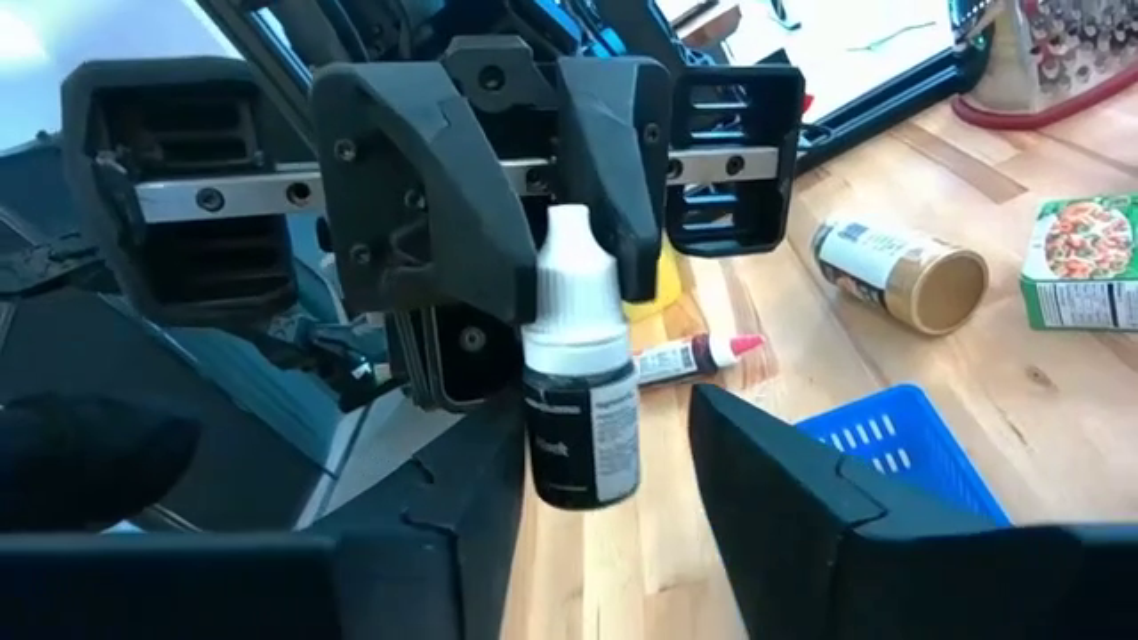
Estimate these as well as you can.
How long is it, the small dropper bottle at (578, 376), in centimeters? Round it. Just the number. 5
